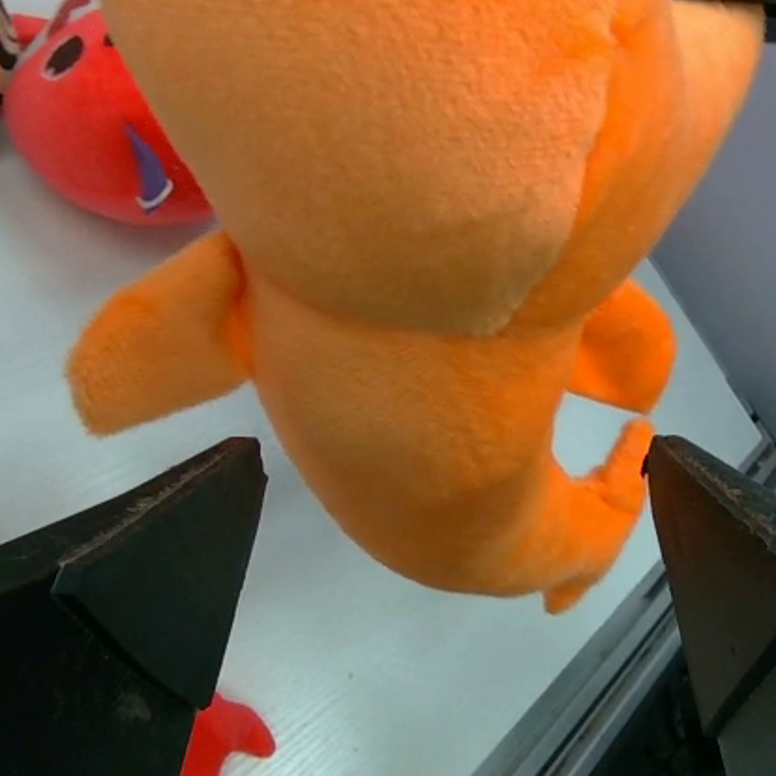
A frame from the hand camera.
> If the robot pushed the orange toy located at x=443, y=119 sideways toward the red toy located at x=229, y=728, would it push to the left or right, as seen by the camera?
left
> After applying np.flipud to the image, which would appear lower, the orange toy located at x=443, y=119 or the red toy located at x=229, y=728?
the orange toy
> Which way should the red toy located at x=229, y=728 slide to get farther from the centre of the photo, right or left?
left
